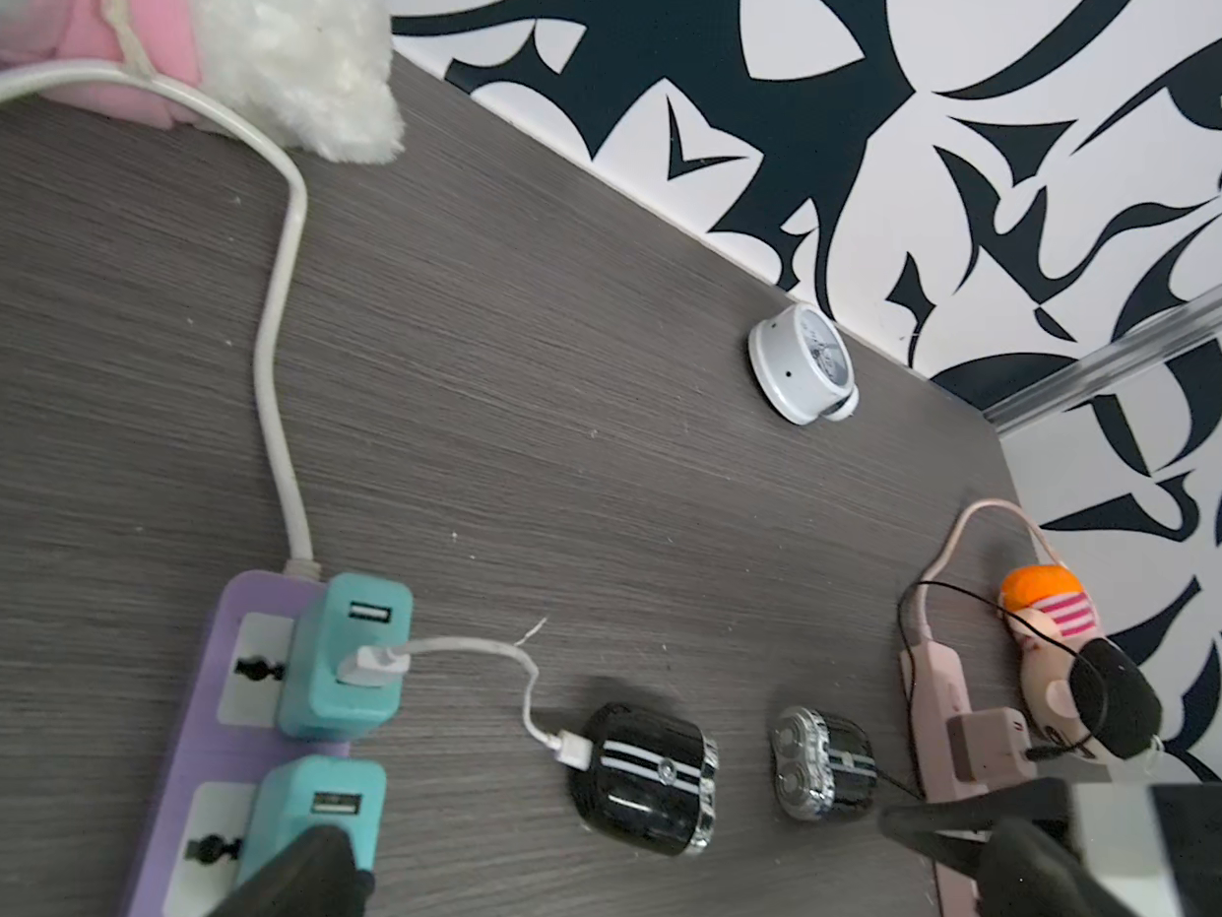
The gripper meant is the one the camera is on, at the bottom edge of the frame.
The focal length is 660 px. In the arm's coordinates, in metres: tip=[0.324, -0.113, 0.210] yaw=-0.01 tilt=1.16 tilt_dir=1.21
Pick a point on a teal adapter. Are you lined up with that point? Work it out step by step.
Teal adapter: at (342, 644)
Spot straight below the gripper: (304, 911)
Offset right in the picture ≈ -0.025 m (measured in the arm's xy plane; from this camera angle, the point appears right of the landing spot)
Offset up in the picture ≈ 0.061 m
Picture right, in the arm's axes = (cos(yaw), sin(yaw)) = (cos(-0.01), sin(-0.01)) = (1.000, -0.010)
Picture up, in the arm's axes = (-sin(yaw), cos(yaw)) = (0.010, 1.000)
Move = offset right * picture right + offset up * picture up = -0.025 * (1.000, -0.010) + 0.061 * (0.010, 1.000) = (-0.024, 0.061) m
Target = tip + move = (0.324, -0.113) + (-0.024, 0.061) = (0.300, -0.052) m
Length of the move = sqrt((-0.024)^2 + 0.061^2) = 0.066 m
Lined up (within 0.02 m)? 0.066 >= 0.02, so no
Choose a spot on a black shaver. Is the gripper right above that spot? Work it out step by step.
Black shaver: at (825, 766)
Spot straight below the gripper: (304, 911)
Offset right in the picture ≈ 0.247 m
Offset up in the picture ≈ 0.069 m
Picture right, in the arm's axes = (cos(yaw), sin(yaw)) = (cos(-0.01), sin(-0.01)) = (1.000, -0.010)
Picture up, in the arm's axes = (-sin(yaw), cos(yaw)) = (0.010, 1.000)
Move = offset right * picture right + offset up * picture up = 0.247 * (1.000, -0.010) + 0.069 * (0.010, 1.000) = (0.248, 0.067) m
Target = tip + move = (0.324, -0.113) + (0.248, 0.067) = (0.572, -0.046) m
Length of the move = sqrt(0.248^2 + 0.067^2) = 0.257 m
Lined up (within 0.02 m)? 0.257 >= 0.02, so no
